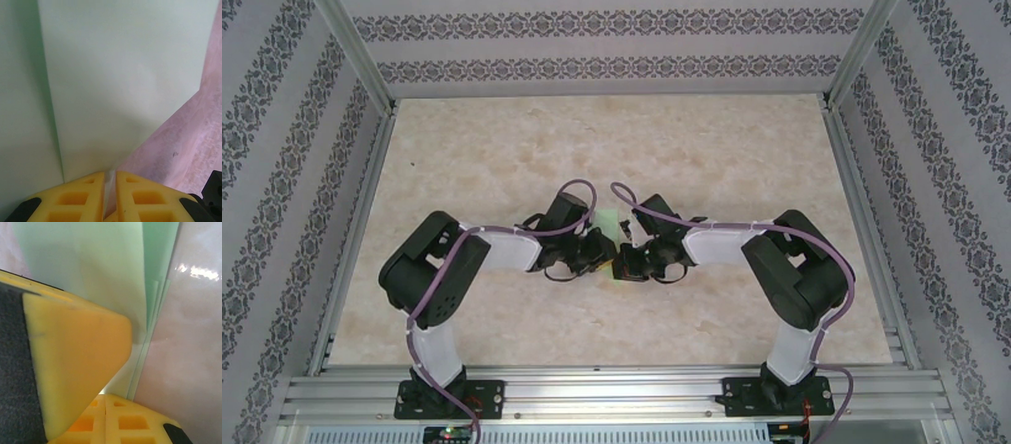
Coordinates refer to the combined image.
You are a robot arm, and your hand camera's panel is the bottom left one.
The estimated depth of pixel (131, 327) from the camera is 0.072 m.
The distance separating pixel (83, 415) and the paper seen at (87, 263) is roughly 0.063 m.
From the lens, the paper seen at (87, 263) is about 0.080 m away.
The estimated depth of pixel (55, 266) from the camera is 0.092 m.
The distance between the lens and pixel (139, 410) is 0.073 m.
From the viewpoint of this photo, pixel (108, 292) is 0.077 m away.
